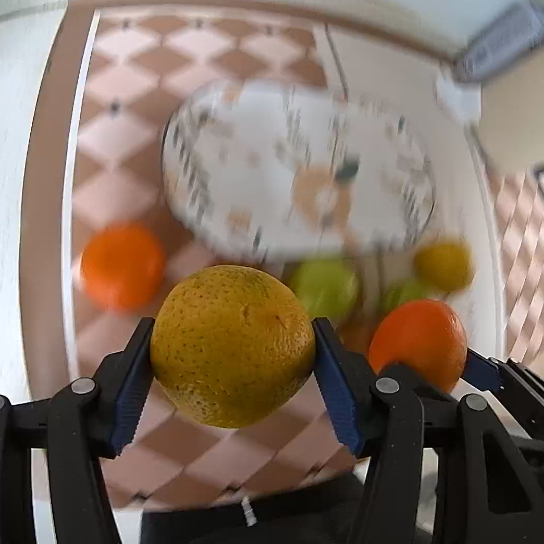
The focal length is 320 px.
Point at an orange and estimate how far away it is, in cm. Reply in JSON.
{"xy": [121, 264], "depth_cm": 20.5}
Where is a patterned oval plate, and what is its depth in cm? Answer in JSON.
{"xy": [272, 171], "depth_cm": 28.0}
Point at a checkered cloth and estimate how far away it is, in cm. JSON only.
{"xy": [153, 56], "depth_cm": 28.8}
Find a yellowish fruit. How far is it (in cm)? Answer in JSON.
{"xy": [231, 347], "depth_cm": 9.2}
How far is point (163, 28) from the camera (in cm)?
29.7
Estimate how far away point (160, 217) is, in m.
0.261
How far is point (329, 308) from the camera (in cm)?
23.0
